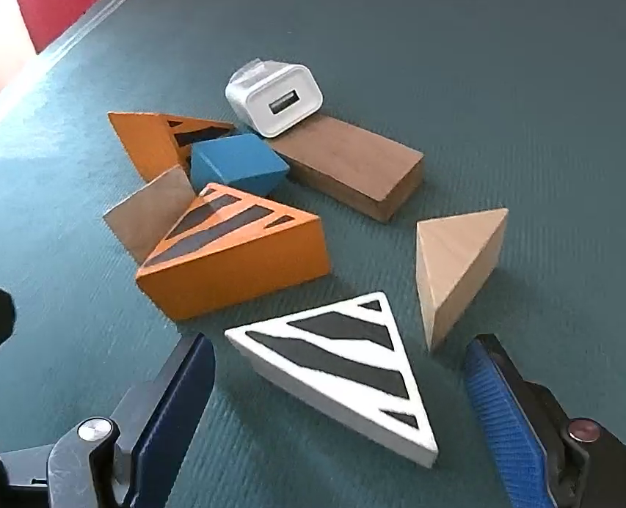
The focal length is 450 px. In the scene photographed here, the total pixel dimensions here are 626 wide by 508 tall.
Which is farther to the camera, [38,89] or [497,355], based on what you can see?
[38,89]

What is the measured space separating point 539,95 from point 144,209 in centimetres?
17.9

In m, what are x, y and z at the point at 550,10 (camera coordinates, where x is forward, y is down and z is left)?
(0.236, -0.158, -0.155)

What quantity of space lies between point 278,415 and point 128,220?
0.241ft

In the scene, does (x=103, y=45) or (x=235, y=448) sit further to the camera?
(x=103, y=45)

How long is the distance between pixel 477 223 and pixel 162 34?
11.21 inches

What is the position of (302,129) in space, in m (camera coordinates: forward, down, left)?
(0.174, -0.049, 0.004)

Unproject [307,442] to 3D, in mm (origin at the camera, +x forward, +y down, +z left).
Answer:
(118, 52, 2)

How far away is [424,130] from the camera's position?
0.183 meters

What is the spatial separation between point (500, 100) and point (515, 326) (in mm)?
115

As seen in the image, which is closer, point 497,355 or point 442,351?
point 497,355

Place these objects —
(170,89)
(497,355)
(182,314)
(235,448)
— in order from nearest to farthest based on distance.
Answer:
(497,355)
(235,448)
(182,314)
(170,89)

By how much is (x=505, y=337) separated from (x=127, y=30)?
35.5 centimetres

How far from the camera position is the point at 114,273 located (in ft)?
0.541

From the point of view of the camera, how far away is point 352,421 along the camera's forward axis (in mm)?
105

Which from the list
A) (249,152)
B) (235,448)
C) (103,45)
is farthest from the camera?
(103,45)

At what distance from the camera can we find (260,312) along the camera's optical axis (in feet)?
0.475

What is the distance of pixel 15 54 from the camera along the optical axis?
129.9 cm

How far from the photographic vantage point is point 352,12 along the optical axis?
0.861 ft

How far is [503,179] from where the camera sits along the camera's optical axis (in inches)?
6.29

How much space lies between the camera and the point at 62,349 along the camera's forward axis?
0.486 feet

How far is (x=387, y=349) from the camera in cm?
9.9

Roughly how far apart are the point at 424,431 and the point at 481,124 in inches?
5.50
